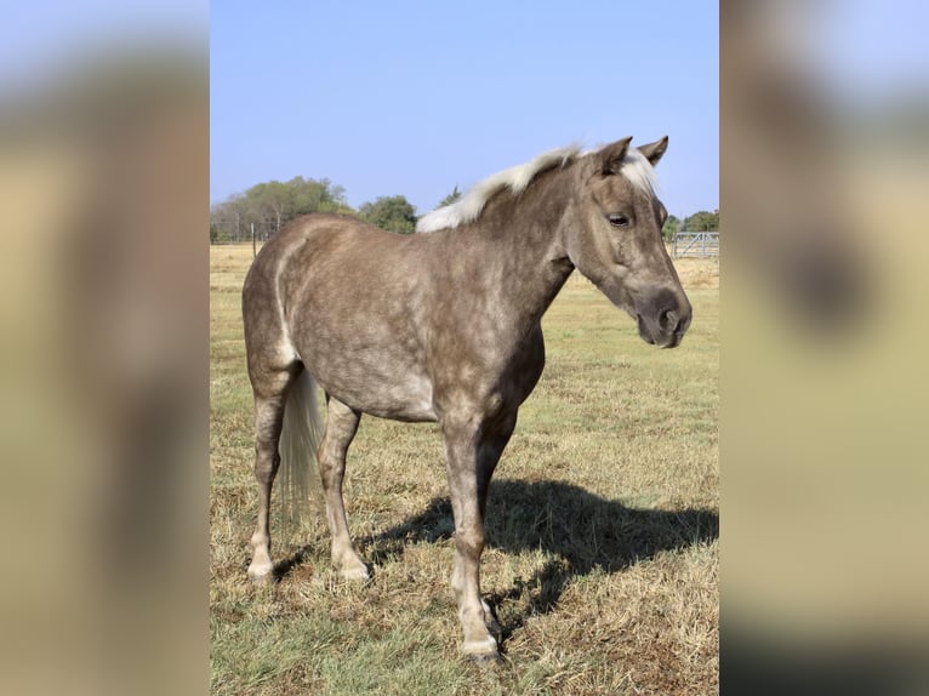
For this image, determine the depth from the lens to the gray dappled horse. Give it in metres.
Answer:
About 3.06 metres.
